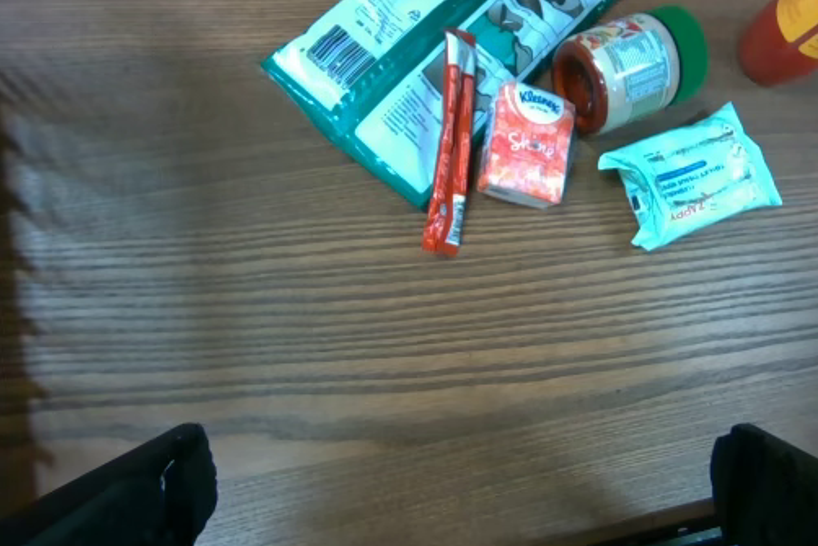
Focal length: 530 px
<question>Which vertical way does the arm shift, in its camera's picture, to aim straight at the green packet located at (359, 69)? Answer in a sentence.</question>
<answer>It has to go up to point at the green packet located at (359, 69).</answer>
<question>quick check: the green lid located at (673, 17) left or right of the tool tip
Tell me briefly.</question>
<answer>right</answer>
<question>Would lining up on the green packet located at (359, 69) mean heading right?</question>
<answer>No</answer>
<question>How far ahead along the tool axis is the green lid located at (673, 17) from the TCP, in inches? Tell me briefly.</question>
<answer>Approximately 12.1 in.</answer>
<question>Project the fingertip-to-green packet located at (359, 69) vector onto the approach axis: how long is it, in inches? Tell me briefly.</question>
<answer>11.6 in in the pointing direction.</answer>
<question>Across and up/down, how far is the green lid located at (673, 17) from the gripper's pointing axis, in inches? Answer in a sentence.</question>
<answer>The sideways and vertical offset from the gripper's axis to the green lid located at (673, 17) is 5.2 in right and 2.6 in up.</answer>
